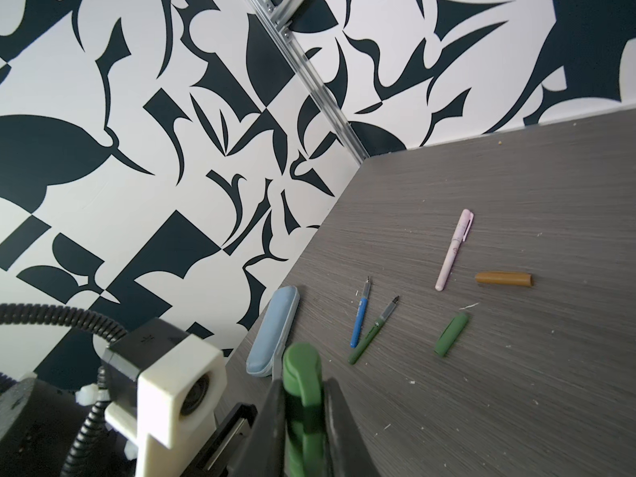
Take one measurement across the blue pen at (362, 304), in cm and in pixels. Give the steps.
Physical size ≈ 12.0 cm
Endpoints: (353, 347), (369, 276)
Apparent size = √((369 - 353)² + (347 - 276)²) = 73 px
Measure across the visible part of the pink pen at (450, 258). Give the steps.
Physical size ≈ 13.5 cm
Endpoints: (439, 290), (469, 210)
Apparent size = √((469 - 439)² + (290 - 210)²) = 85 px
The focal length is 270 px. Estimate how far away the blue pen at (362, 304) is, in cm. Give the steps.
Depth = focal length × physical size / apparent size = 270 × 12.0 / 73 = 44.4 cm
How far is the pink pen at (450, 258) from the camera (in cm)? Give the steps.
Depth = focal length × physical size / apparent size = 270 × 13.5 / 85 = 42.9 cm
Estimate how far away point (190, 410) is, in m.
0.119
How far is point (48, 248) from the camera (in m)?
0.507
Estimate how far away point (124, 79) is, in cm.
54.0
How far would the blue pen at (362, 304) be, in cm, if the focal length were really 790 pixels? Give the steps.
Depth = focal length × physical size / apparent size = 790 × 12.0 / 73 = 129.9 cm
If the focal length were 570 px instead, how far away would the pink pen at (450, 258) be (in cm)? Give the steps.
Depth = focal length × physical size / apparent size = 570 × 13.5 / 85 = 90.5 cm
